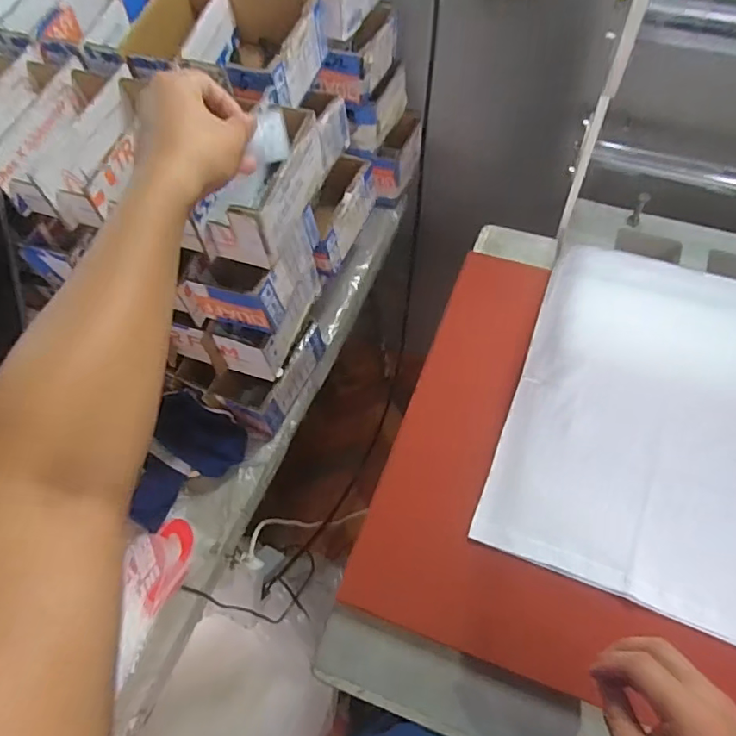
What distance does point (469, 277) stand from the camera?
0.649 m

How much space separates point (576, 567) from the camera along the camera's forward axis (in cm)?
48.4

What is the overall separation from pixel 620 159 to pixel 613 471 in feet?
1.412

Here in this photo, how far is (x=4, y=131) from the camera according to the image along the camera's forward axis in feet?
2.056

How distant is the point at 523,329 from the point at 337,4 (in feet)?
1.558

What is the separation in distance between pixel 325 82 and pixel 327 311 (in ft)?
1.038

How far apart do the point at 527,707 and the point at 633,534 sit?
195mm

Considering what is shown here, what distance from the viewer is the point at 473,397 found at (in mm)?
580

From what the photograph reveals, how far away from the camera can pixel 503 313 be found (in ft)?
2.045

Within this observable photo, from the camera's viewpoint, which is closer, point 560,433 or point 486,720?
point 486,720

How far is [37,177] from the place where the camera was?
0.562 meters

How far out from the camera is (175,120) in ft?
1.254

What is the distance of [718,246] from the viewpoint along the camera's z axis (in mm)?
832

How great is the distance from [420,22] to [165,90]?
0.581m

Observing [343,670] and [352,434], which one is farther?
[352,434]

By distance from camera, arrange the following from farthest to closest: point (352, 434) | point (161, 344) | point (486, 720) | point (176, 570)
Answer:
1. point (352, 434)
2. point (176, 570)
3. point (486, 720)
4. point (161, 344)

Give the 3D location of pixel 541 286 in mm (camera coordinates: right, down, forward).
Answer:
(217, -99, 649)

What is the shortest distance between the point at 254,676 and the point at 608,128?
3.606 ft

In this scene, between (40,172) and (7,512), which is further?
(40,172)

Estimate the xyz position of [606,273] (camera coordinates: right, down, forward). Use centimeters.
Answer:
(30.4, -11.8, 66.3)

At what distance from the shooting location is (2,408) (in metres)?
0.278

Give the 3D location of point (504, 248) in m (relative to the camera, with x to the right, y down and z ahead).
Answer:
(0.185, -0.158, 0.708)

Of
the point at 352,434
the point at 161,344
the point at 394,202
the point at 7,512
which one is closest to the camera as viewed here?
the point at 7,512
